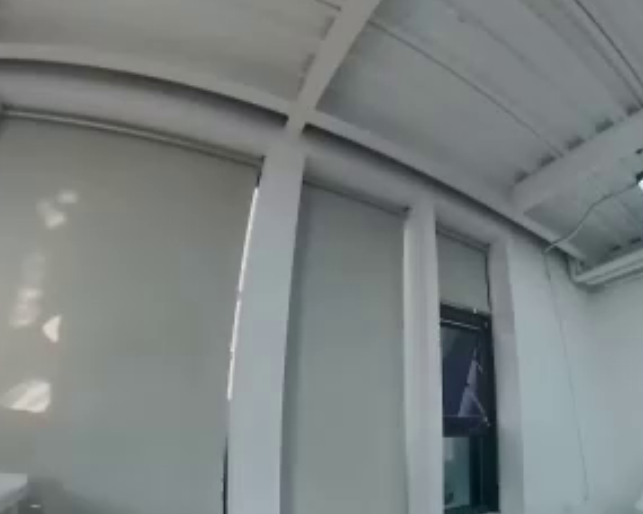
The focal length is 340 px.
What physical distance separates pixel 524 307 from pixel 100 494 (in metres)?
2.798

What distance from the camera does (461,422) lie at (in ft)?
6.536

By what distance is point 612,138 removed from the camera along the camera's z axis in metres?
1.748

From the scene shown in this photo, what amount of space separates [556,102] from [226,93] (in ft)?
6.058

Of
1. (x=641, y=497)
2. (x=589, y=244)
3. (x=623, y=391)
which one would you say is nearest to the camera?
(x=641, y=497)

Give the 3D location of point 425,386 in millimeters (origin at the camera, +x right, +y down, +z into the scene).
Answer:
(565, 707, 1729)

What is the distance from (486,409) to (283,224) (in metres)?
1.875

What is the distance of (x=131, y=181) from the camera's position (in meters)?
1.752

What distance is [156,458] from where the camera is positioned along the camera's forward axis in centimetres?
125.8

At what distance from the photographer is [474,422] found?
2024 mm

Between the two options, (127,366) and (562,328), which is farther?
(562,328)

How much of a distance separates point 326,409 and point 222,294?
773mm

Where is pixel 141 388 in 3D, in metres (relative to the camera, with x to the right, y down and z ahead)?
(-0.801, 0.523, 1.368)

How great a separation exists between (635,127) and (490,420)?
7.288 feet

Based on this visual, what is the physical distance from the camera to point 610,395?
221.6 centimetres

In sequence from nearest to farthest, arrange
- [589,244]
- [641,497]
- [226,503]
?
[226,503] → [641,497] → [589,244]

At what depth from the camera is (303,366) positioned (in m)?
1.690

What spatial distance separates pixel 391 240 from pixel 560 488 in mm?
2245

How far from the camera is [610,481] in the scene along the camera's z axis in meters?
1.869

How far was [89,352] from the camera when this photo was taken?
1.353m

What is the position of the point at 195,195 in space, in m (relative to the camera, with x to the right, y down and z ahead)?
(-0.658, -0.336, 1.851)

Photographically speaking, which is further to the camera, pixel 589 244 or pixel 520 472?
pixel 589 244

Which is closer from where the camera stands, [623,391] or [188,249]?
[188,249]
